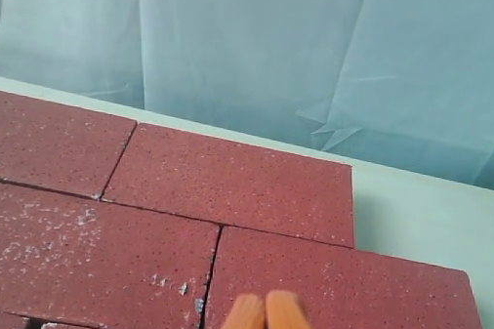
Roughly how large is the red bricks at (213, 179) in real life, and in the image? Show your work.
True span ≈ 23.5 cm
Opposite edges: (121, 161), (352, 207)
Span in pixels = sqrt((352 - 121)^2 + (207 - 161)^2) = 236 px
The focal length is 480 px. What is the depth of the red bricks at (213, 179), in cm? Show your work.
Depth = focal length * true span / span in pixels = 480 * 23.5 / 236 = 47.8 cm
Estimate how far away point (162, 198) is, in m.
0.449
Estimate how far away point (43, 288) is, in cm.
37.0
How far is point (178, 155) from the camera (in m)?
0.493
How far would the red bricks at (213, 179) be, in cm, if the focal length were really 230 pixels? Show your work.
Depth = focal length * true span / span in pixels = 230 * 23.5 / 236 = 22.9 cm
